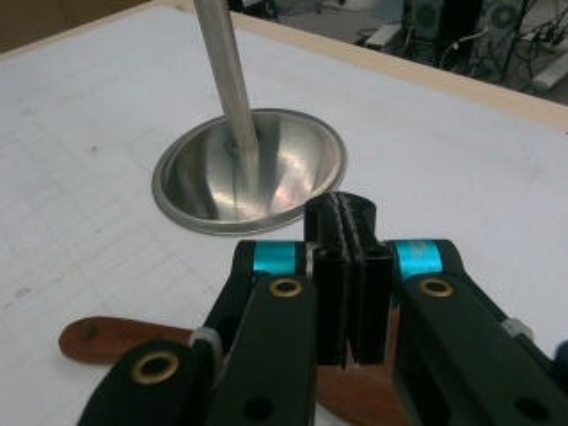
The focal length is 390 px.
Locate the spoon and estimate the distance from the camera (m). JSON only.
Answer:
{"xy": [116, 341], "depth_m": 0.188}

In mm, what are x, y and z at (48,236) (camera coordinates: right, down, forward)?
(-160, 16, 267)

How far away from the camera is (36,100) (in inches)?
16.54

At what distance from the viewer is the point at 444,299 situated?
0.211 ft

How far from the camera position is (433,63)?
1531 millimetres

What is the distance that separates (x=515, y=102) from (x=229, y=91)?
25.1 centimetres

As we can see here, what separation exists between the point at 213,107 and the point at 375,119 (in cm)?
15.0

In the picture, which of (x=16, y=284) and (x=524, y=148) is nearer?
(x=16, y=284)

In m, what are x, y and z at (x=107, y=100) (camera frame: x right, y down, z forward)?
(-0.181, -0.116, 0.401)

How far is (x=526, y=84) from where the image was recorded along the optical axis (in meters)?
1.508

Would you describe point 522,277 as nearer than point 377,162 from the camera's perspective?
Yes

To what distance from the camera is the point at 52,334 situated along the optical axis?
21.2cm

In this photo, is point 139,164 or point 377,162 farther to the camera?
point 139,164

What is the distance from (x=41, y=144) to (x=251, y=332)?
375 mm

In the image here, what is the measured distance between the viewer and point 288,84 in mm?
375

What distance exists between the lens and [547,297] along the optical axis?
19.1 centimetres

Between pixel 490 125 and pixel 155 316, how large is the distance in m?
0.276

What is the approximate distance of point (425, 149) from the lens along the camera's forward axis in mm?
284
